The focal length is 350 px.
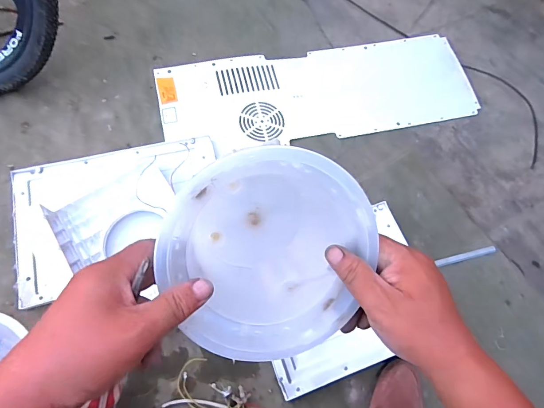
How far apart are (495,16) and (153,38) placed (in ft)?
3.36

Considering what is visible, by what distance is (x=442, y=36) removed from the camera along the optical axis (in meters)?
1.05

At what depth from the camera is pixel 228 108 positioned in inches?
34.83

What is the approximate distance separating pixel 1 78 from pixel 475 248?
45.64 inches

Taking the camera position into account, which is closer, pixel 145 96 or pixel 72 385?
pixel 72 385

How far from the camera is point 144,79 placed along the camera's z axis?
0.89 meters

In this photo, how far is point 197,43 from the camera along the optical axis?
94.3cm

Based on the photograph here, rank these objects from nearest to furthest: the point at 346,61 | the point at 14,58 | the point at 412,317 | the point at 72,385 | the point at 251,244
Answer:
the point at 72,385 → the point at 412,317 → the point at 251,244 → the point at 14,58 → the point at 346,61

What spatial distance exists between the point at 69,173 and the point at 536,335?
1.07 m

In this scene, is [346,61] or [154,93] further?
[346,61]

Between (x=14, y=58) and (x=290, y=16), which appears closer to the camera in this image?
(x=14, y=58)

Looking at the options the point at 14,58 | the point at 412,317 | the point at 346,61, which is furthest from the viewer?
the point at 346,61

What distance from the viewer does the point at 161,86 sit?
2.924 ft

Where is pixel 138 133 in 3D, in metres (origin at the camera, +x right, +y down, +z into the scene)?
(-0.325, -0.172, 0.847)

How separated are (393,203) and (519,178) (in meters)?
0.36

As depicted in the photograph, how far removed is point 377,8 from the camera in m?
1.06

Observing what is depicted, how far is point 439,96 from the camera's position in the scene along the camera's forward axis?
954 mm

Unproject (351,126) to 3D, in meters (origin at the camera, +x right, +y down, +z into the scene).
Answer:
(0.207, -0.203, 0.908)

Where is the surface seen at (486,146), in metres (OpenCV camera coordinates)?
(0.562, -0.152, 0.915)

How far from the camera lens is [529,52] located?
3.475 feet

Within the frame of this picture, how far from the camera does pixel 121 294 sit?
0.23m

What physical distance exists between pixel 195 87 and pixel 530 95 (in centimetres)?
93.9

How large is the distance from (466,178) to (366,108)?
0.31 m
